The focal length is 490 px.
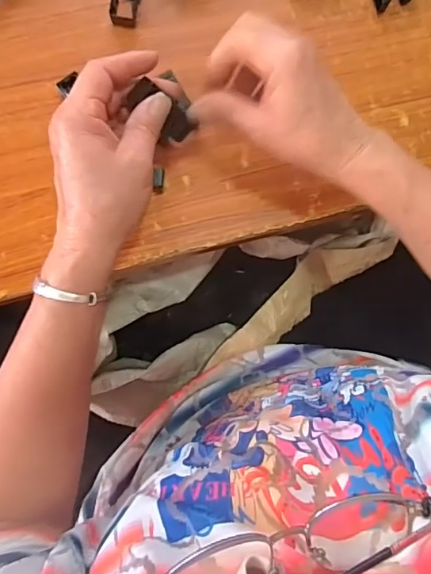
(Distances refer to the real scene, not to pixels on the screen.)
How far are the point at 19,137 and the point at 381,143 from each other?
1.017 feet

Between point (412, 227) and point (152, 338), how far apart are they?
1.126 feet

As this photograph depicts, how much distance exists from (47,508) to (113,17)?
41.0cm

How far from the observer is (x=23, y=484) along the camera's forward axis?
1.098ft

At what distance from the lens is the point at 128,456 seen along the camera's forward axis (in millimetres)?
494

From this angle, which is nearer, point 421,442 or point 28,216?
point 421,442

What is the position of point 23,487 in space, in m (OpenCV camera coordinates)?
(-0.128, 0.134, 0.335)

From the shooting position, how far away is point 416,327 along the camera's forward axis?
1.903ft

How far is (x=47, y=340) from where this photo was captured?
0.339 meters

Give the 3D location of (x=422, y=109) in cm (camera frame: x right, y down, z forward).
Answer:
(19.9, -17.0, 45.9)

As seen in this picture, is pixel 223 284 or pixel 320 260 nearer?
pixel 320 260

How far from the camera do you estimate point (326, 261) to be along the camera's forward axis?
54.7 centimetres

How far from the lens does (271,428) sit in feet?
1.042

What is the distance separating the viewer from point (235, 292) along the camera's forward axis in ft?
2.048

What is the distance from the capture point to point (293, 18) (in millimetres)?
456

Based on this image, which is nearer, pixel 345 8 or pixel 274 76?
pixel 274 76

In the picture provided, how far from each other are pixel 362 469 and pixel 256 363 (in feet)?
0.813

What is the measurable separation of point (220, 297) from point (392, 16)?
35.7cm

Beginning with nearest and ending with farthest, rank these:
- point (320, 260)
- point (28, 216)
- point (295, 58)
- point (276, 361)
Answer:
point (295, 58) → point (28, 216) → point (276, 361) → point (320, 260)

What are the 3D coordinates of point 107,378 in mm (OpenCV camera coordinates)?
(-108, 92, 499)

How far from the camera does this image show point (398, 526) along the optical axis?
23.3 centimetres

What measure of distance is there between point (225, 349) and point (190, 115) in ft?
0.850

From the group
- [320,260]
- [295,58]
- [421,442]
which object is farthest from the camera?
[320,260]
